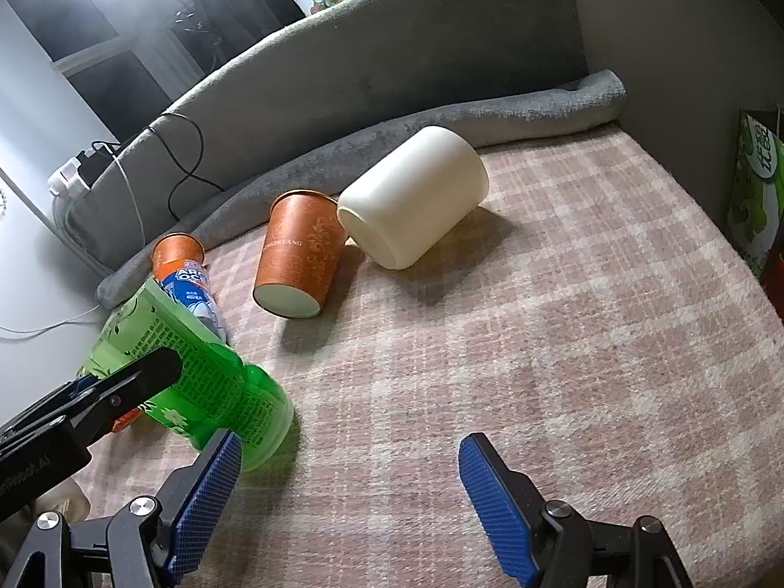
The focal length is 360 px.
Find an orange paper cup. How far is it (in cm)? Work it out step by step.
Pixel: (304, 238)
Endpoints: (263, 246), (338, 262)
Size in the image = √((338 − 263)² + (262 − 246)²) = 77 px
Physical size ≈ 5.7 cm
Depth = focal length × physical size / size in the image = 360 × 5.7 / 77 = 26.6 cm
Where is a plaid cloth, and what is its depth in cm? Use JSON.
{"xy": [586, 321], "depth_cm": 16.0}
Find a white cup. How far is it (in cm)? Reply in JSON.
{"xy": [413, 196], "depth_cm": 20.5}
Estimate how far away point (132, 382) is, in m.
0.127
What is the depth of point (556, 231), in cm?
20.4
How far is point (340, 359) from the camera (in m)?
0.231
